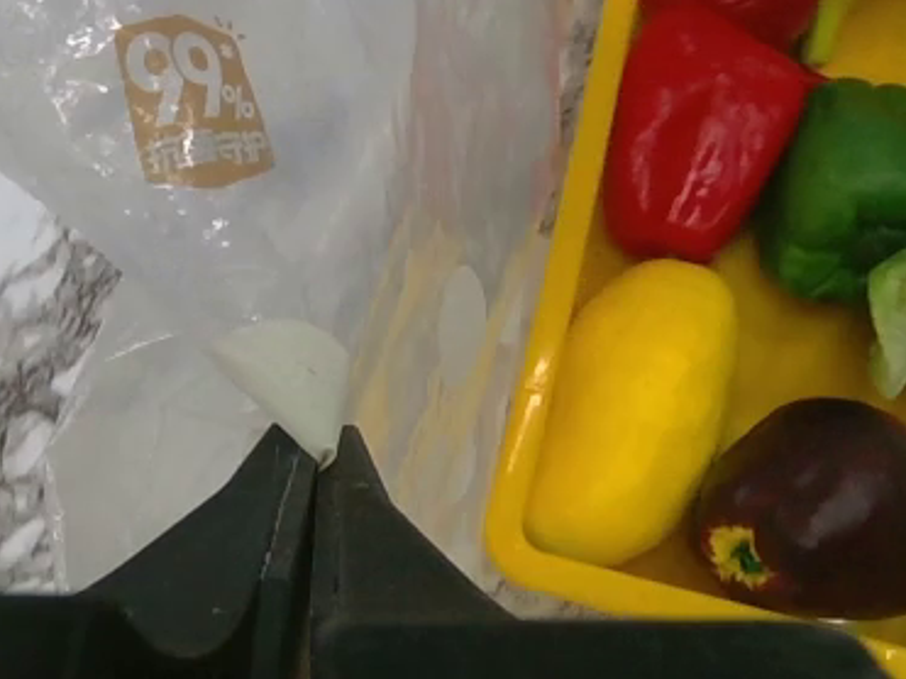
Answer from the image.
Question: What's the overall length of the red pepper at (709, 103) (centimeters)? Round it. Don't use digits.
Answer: nine centimetres

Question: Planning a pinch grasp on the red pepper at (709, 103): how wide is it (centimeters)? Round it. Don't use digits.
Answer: six centimetres

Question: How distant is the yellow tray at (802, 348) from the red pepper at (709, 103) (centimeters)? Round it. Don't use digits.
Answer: eleven centimetres

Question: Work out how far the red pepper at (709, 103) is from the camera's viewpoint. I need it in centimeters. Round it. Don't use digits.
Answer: thirty-five centimetres

